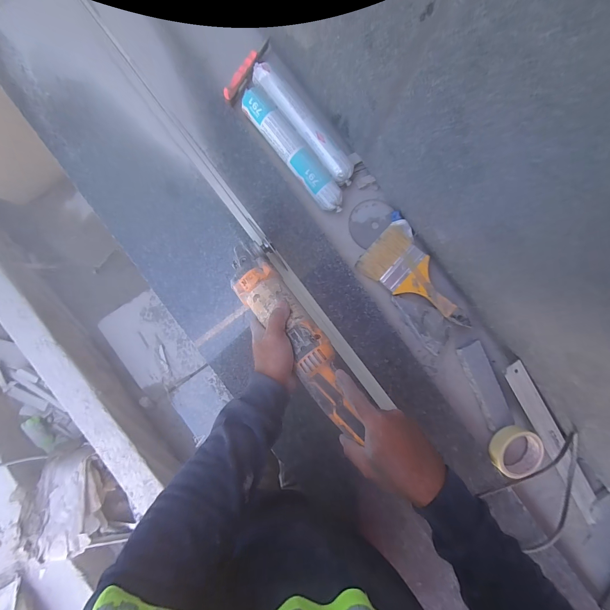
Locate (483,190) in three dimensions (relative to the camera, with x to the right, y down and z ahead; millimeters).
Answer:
(232, -148, 377)

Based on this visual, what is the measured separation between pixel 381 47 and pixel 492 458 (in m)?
0.678

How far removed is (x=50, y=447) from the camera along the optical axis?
1.160 meters

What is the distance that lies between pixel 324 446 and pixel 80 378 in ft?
3.142

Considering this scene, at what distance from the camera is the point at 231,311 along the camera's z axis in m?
0.522

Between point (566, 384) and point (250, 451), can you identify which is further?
point (566, 384)

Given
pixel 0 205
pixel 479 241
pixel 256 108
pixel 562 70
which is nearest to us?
pixel 562 70

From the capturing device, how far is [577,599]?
1.710 ft

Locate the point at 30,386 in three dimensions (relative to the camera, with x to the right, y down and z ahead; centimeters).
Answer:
(-112.1, 33.3, 118.4)

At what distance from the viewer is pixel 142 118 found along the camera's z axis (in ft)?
1.748

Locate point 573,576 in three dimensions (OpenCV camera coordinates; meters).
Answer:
(0.486, 0.492, 0.526)

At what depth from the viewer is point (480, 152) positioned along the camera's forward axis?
0.353 meters

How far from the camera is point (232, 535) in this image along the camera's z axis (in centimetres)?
29.6

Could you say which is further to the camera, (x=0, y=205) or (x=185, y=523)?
(x=0, y=205)

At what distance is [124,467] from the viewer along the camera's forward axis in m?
0.997

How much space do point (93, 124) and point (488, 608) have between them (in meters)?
0.861

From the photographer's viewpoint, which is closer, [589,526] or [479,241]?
[479,241]

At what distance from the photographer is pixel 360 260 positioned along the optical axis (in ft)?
1.817

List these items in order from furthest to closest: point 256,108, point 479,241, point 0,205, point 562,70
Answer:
point 0,205 → point 256,108 → point 479,241 → point 562,70

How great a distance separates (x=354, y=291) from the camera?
537mm

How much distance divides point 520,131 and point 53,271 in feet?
5.021

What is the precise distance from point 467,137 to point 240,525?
0.512 metres

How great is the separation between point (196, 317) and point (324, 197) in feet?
1.035
